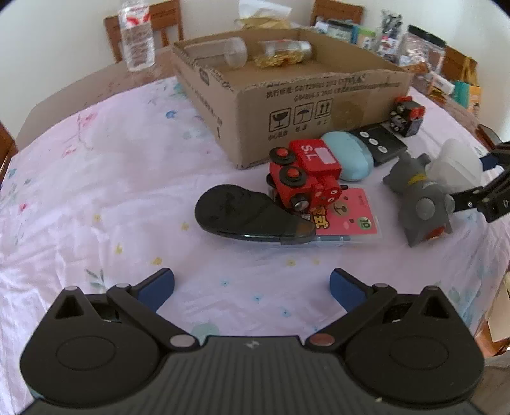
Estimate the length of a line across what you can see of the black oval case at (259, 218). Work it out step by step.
Physical size: about 3.3 cm
Endpoints: (253, 241), (266, 194)
Size in the image = sqrt((266 - 253)^2 + (241 - 194)^2) = 49 px
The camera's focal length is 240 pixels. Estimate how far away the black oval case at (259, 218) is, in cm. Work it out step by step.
Distance = focal length * physical size / size in the image = 240 * 3.3 / 49 = 16.2 cm
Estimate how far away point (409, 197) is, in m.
0.158
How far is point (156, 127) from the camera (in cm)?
24.5
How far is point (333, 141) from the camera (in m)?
0.200
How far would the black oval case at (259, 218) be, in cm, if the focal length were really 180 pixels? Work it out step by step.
Distance = focal length * physical size / size in the image = 180 * 3.3 / 49 = 12.1 cm
